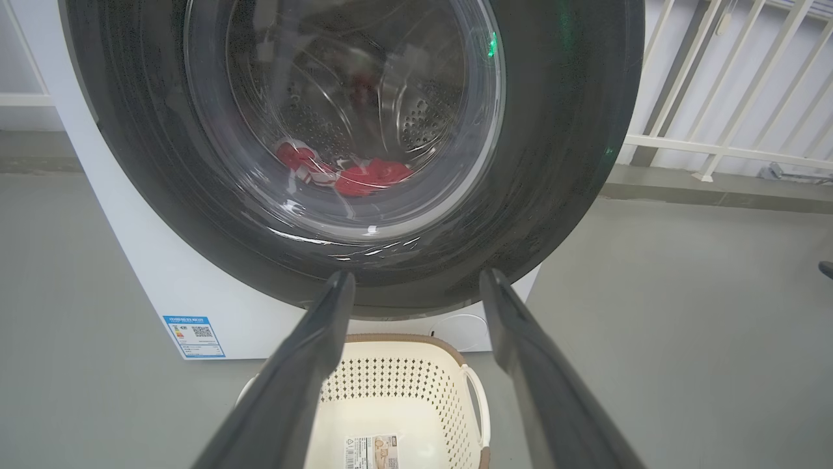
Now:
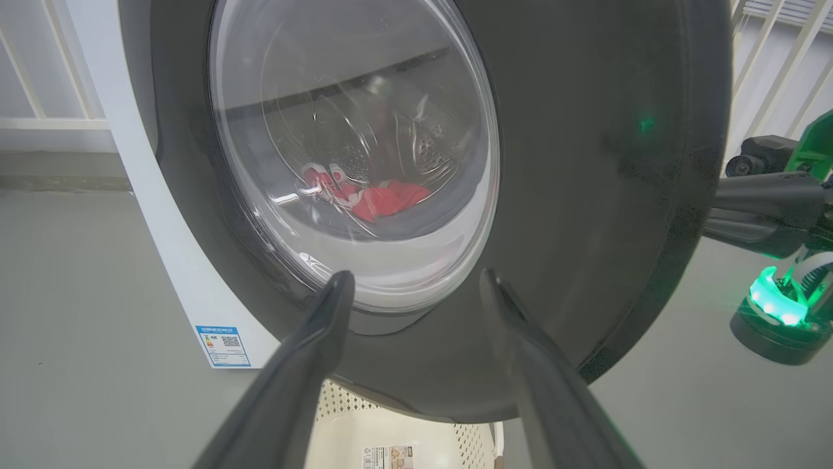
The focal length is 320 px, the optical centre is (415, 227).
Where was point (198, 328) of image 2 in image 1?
[166, 318]
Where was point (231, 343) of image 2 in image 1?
[202, 333]
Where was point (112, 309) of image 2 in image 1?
[76, 298]
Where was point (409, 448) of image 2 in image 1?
[393, 438]
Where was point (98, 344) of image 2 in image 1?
[61, 336]
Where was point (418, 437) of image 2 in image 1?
[402, 426]
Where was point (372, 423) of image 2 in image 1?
[354, 412]
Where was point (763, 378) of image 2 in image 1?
[743, 360]
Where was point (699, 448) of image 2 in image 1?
[681, 430]
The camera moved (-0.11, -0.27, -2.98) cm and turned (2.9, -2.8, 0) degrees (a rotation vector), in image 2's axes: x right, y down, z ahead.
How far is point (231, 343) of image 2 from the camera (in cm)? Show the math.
Same point in image 1: (202, 333)
Lens distortion: small
Without the rotation = (202, 333) rotated by (-2.9, 2.8, 0) degrees = (220, 348)
Parallax in x = 220 - 231 = -11 px
Pixels from centre = 220 - 415 = -195 px
Depth = (focal length * move right - pixels from centre * move ahead) / parallax = (320 * (-0.11) - (-195) * (-2.98)) / (-11) = (-35.2 - 581.1) / (-11) = -616.3 / (-11) = 56.0 cm
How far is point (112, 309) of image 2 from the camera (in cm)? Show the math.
Same point in image 1: (76, 298)
Lens distortion: too large to triangulate
Depth ~ 72.2 cm
